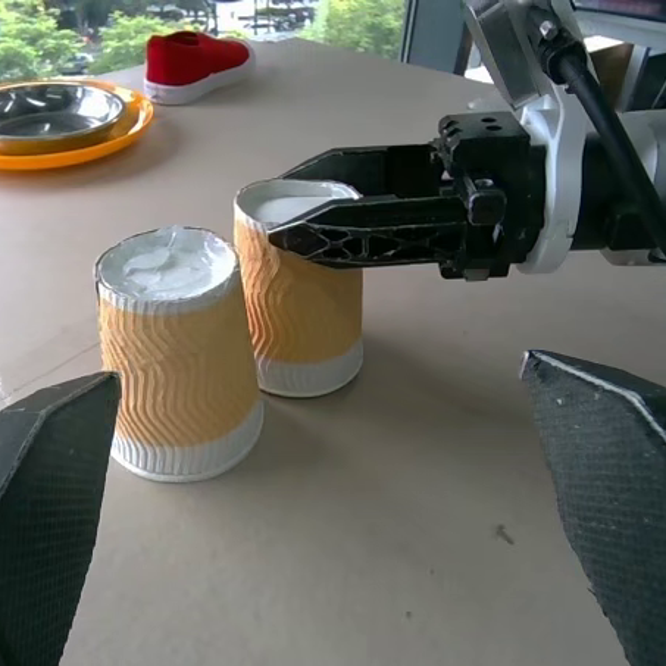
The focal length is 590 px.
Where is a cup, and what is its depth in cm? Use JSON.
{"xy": [169, 287], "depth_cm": 21.1}
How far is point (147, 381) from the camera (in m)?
0.22
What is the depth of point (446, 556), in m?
0.23
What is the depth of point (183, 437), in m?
0.24
